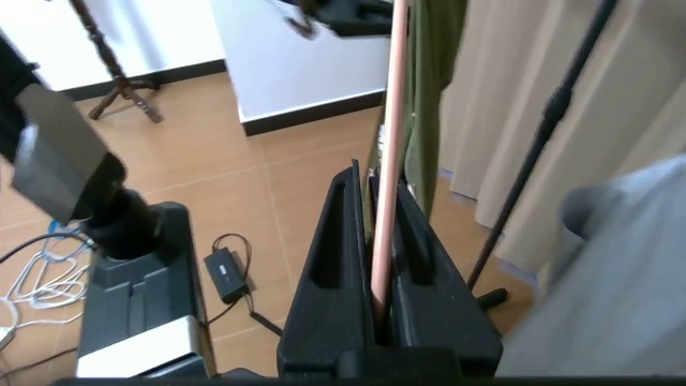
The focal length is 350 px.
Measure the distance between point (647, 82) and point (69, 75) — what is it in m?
2.826

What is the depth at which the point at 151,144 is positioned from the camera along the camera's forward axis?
195.7cm

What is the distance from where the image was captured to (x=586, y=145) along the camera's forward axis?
2.305 ft

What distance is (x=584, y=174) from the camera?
73.5 centimetres

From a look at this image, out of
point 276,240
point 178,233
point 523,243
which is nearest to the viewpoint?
point 178,233

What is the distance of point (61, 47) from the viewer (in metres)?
2.049

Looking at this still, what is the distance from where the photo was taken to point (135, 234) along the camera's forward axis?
464mm

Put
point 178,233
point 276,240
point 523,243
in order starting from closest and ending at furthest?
point 178,233 < point 523,243 < point 276,240

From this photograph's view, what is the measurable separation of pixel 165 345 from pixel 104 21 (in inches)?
93.03

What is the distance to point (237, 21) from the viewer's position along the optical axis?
149.2 cm

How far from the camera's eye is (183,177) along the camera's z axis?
173.7 cm

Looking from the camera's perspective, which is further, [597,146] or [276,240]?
[276,240]

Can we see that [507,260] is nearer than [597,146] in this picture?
No

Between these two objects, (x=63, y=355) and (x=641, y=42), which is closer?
(x=641, y=42)

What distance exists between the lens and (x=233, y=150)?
183.4 centimetres

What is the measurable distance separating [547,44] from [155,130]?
2.041m

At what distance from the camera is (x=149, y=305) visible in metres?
0.447

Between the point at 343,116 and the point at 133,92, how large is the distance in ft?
4.289

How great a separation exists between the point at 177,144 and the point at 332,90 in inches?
36.25

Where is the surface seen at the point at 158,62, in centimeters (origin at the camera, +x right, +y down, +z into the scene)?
(-123.5, -89.1, 228.6)

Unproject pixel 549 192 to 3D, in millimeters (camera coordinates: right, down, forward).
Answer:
(514, -8, 853)

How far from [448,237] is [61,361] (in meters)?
1.413

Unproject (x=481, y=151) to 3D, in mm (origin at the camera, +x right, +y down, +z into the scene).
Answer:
(461, -145, 1142)
